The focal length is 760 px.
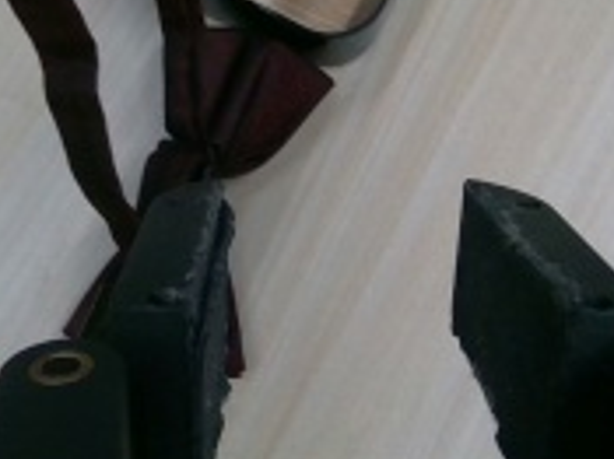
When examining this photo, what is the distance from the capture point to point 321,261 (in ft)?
0.85

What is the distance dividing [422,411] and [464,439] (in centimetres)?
1.6

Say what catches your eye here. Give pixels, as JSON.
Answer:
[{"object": "dark bow tie", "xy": [236, 106]}]

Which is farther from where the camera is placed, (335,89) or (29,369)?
(335,89)

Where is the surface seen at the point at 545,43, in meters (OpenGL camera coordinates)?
(0.084, 0.066, -0.271)

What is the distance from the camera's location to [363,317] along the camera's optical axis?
0.26m

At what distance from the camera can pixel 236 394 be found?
25.3 cm

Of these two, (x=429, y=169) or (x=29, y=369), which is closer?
(x=29, y=369)

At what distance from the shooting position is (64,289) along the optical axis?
25.8 cm

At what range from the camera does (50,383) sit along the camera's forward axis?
68 mm

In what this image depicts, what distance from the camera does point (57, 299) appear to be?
0.26 meters

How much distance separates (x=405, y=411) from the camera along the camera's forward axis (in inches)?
9.96

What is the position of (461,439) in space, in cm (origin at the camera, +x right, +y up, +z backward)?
(5.0, -6.8, -25.2)

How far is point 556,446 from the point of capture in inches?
3.10

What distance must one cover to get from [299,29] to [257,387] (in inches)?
4.66

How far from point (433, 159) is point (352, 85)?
0.126 ft

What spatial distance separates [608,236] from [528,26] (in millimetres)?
79
